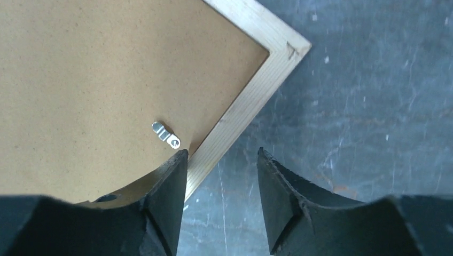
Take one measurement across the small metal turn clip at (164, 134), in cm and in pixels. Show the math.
Real span ≈ 2.4 cm
Edges: (152, 124), (179, 147)
Span in the image = √((179 - 152)² + (147 - 124)²) = 35 px
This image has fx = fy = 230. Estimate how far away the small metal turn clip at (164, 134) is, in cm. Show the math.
Distance = focal length · real span / span in the image = 230 · 2.4 / 35 = 15.8 cm
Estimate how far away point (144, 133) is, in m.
0.161
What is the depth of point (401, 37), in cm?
13.1
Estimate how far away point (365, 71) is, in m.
0.138
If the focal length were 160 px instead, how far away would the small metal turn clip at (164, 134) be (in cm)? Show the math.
Distance = focal length · real span / span in the image = 160 · 2.4 / 35 = 11.0 cm
